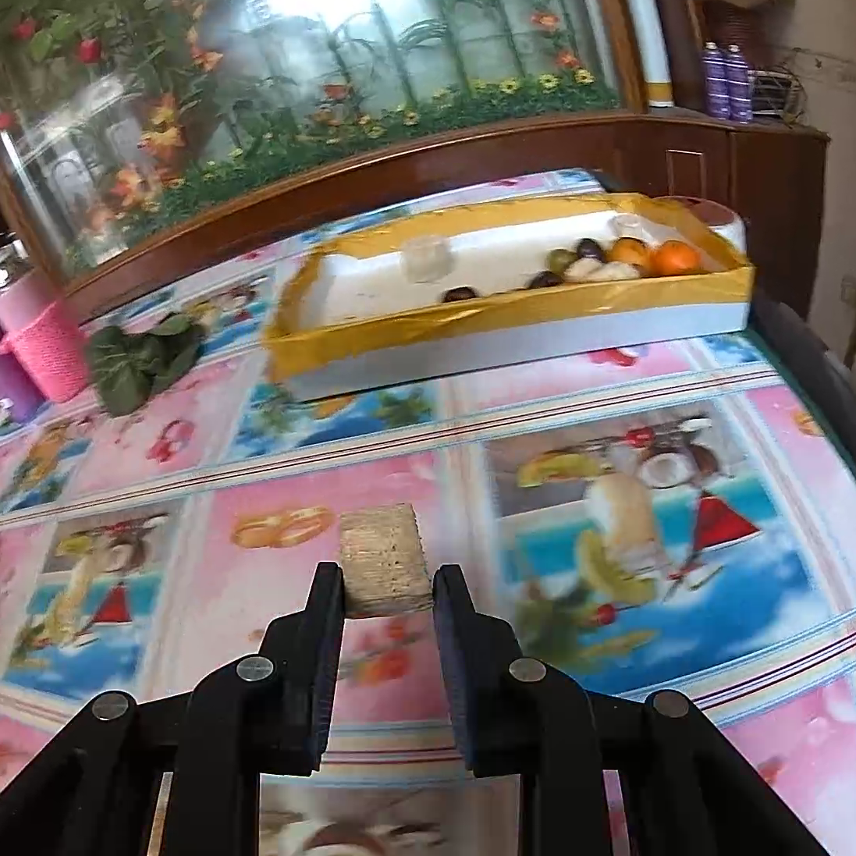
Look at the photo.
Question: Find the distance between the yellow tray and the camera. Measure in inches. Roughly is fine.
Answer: 9

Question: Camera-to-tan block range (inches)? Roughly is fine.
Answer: 5

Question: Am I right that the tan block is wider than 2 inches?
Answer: no

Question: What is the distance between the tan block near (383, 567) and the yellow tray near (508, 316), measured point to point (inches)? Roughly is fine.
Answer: 6

